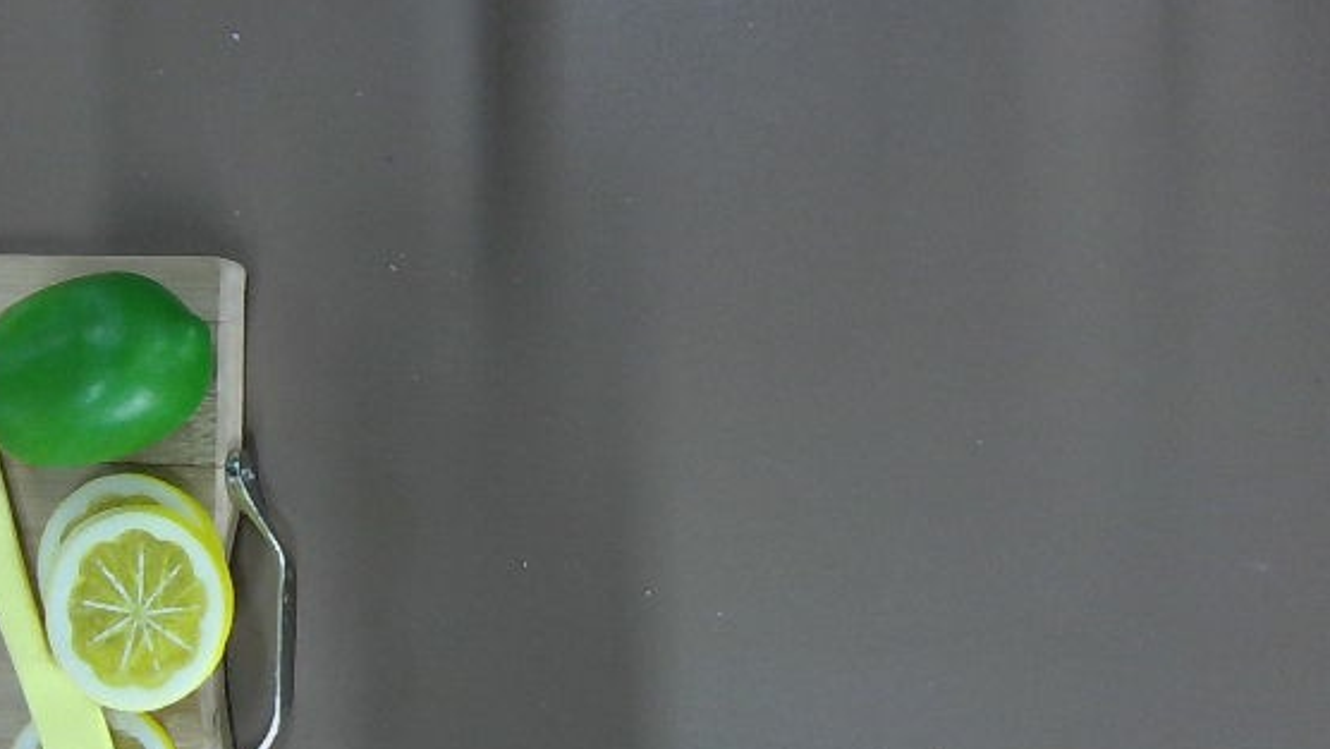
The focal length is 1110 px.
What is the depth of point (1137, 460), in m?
0.32
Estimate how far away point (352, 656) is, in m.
0.35
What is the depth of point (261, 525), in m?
0.35
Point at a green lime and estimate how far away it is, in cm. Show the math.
Location: (94, 369)
Edge pixels: (75, 276), (112, 461)
Apparent span = √((112 − 75)² + (461 − 276)²) = 189 px
Real span ≈ 5.3 cm
Depth = focal length × real span ÷ apparent span = 1110 × 5.3 ÷ 189 = 31.1 cm
